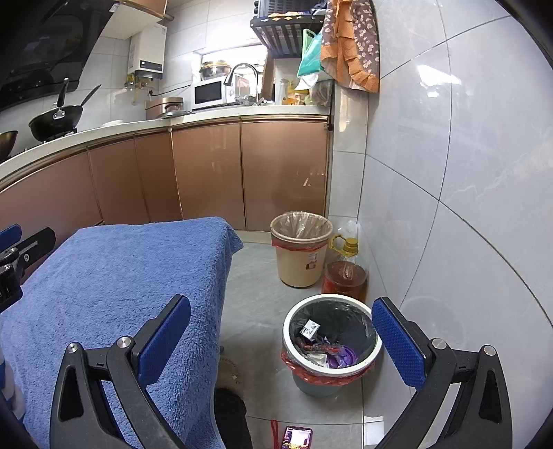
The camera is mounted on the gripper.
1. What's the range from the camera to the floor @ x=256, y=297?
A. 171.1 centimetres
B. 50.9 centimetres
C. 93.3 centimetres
C. 93.3 centimetres
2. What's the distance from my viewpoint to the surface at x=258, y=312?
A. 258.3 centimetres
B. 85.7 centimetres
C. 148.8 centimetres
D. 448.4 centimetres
B. 85.7 centimetres
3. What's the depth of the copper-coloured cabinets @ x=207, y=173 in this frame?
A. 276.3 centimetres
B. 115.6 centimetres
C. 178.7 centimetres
B. 115.6 centimetres
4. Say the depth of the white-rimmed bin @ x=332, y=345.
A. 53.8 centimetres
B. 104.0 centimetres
A. 53.8 centimetres
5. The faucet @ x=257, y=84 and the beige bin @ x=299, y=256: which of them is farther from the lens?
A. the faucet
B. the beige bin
A. the faucet
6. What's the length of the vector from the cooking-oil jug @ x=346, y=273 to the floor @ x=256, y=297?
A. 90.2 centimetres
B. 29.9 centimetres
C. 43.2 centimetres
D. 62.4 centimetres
C. 43.2 centimetres
